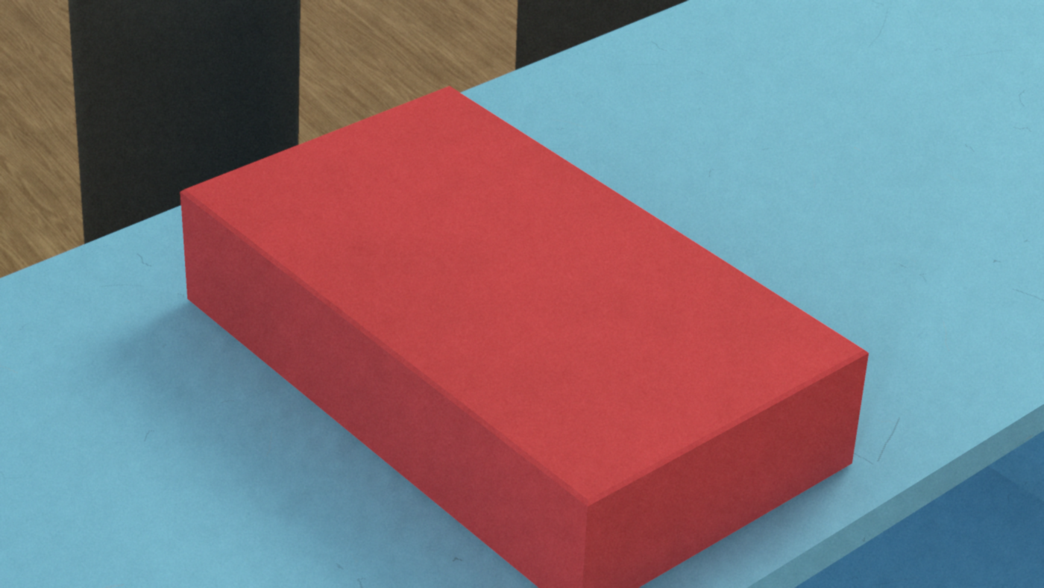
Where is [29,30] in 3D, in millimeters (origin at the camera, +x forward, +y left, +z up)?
(2939, 648, 347)

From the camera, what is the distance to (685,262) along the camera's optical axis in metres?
0.505

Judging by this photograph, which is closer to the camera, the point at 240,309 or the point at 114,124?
the point at 240,309

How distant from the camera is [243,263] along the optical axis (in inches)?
20.17

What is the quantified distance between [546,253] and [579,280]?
0.041ft

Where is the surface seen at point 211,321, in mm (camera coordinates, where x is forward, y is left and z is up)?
(536, 75, -7)

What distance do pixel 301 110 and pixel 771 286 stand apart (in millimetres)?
2274

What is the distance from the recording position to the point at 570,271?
0.501 meters

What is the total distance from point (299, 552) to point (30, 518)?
59 mm

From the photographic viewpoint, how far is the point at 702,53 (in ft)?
2.138

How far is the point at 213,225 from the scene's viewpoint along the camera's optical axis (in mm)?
517

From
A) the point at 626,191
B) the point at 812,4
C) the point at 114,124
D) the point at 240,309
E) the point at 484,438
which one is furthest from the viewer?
the point at 114,124

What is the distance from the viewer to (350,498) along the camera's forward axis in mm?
484

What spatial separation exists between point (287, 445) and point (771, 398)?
0.110 m

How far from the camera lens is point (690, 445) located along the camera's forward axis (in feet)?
1.483

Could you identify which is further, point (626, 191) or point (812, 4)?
point (812, 4)

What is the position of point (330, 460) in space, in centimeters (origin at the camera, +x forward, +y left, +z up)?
(49.5, 4.2, -3.7)

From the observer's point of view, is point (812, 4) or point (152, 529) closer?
point (152, 529)

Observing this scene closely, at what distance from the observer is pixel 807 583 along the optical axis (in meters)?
0.775

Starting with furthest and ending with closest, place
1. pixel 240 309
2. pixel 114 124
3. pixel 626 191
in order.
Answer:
pixel 114 124 → pixel 626 191 → pixel 240 309

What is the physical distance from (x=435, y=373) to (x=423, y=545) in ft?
0.121

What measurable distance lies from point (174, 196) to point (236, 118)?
4.0 cm

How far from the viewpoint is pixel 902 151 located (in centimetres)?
61.0
